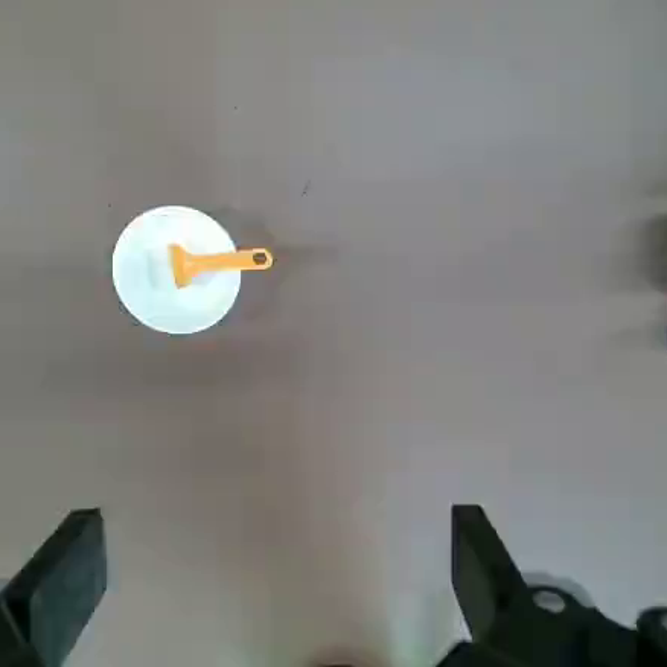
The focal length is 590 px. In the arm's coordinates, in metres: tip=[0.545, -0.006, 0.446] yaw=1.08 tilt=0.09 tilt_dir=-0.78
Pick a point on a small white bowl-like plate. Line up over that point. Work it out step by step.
Small white bowl-like plate: at (172, 309)
Going straight down, the gripper lands at: (319, 270)
Gap right in the picture ≈ -0.144 m
Gap up in the picture ≈ -0.035 m
Picture right, in the arm's axes = (cos(yaw), sin(yaw)) = (cos(1.08), sin(1.08)) = (0.471, 0.882)
Picture up, in the arm's axes = (-sin(yaw), cos(yaw)) = (-0.882, 0.471)
Move = gap right × picture right + gap up × picture up = -0.144 × (0.471, 0.882) + (-0.035) × (-0.882, 0.471) = (-0.037, -0.143) m
New position = tip + move = (0.545, -0.006) + (-0.037, -0.143) = (0.508, -0.149) m
Distance to move = √((-0.037)² + (-0.143)²) = 0.148 m
Lined up already (within 0.02 m)? 0.148 ≥ 0.02, so no
